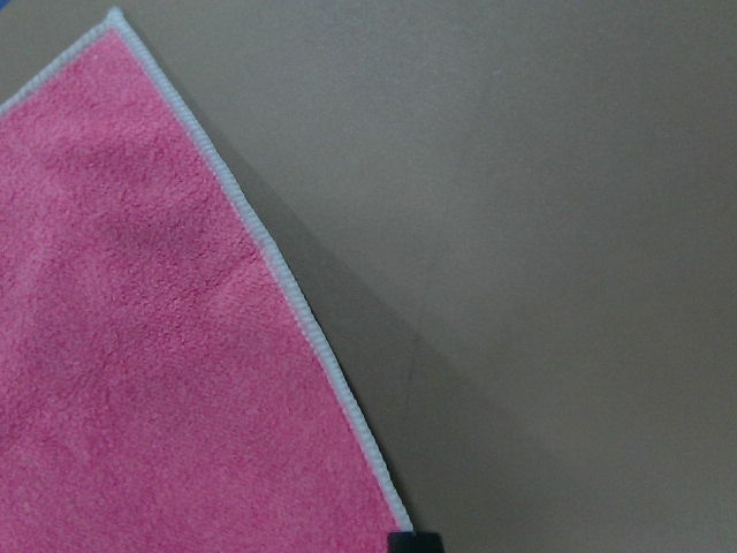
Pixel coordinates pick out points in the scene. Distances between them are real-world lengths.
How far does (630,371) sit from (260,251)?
0.15 m

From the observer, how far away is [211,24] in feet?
0.72

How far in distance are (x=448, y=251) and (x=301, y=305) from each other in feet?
0.20

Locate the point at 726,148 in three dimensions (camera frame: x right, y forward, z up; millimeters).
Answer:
(126, 186, 45)

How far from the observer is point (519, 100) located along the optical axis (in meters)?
0.20

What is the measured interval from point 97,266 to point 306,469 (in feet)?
0.40

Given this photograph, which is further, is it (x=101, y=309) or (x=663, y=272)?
(x=101, y=309)

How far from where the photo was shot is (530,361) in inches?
7.74

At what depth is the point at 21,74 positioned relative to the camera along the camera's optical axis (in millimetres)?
234

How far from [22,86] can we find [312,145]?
0.445ft

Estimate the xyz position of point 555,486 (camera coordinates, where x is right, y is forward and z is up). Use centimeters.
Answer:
(6.8, 19.4, -7.8)

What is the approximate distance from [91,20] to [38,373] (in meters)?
0.15

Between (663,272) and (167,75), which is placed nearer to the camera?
(663,272)

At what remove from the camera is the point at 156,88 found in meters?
0.22

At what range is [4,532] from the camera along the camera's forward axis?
0.23m

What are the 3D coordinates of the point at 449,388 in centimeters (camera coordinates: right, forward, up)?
(3.1, 20.1, -4.3)

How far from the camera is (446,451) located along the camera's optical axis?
0.660ft

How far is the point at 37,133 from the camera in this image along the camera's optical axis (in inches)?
9.10

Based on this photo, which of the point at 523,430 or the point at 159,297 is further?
the point at 159,297

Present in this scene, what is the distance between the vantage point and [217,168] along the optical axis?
217mm

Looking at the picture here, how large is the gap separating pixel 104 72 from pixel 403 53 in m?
0.13
